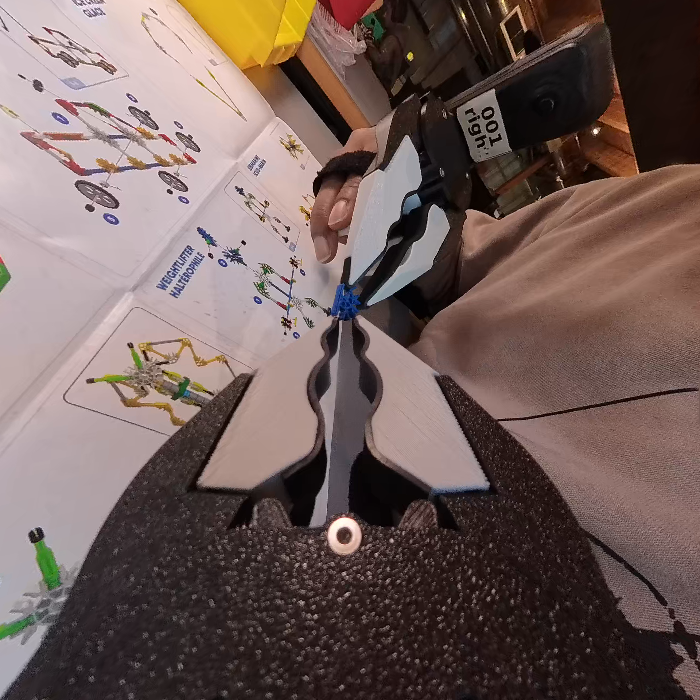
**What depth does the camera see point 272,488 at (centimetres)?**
About 6.5 centimetres.

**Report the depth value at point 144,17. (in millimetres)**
About 262 millimetres.

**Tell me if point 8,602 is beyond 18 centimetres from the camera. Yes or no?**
No.

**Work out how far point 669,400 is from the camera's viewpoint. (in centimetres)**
About 16.9 centimetres.

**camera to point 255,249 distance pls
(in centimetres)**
About 24.0 centimetres.

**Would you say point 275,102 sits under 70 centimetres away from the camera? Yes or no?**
Yes.

